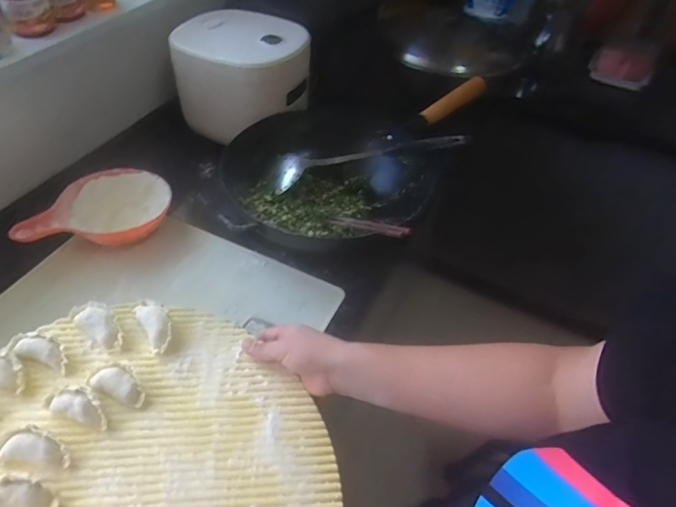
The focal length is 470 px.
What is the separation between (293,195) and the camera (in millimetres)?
804

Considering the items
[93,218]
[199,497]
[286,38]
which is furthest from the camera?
[286,38]

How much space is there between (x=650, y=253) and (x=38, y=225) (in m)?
1.401

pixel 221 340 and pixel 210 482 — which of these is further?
pixel 221 340

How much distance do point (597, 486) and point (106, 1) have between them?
0.941 m

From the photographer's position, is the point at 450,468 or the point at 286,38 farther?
the point at 286,38

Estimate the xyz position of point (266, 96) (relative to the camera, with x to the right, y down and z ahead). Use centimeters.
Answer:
(-12.9, -28.1, 82.3)

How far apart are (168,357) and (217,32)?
2.027 ft

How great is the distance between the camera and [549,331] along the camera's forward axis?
145.2 centimetres

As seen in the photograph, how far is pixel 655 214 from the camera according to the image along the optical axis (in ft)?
4.067

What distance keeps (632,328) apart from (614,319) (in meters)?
0.055

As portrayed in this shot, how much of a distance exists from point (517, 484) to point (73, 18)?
90.5 centimetres

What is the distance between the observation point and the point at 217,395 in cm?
45.5

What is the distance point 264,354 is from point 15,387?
0.239 metres

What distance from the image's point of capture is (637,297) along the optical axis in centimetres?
133.1

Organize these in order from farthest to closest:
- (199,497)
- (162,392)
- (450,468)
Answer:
(450,468), (162,392), (199,497)

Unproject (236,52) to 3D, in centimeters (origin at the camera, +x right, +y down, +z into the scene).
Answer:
(-17.9, -35.1, 80.5)

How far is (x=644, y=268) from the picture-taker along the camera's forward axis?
1.300m

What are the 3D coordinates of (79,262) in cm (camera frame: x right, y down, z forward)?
(-39.5, 1.4, 68.2)

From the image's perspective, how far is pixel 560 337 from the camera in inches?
57.05

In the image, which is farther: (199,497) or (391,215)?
(391,215)

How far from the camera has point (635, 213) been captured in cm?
124.9

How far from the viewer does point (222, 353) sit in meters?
0.479
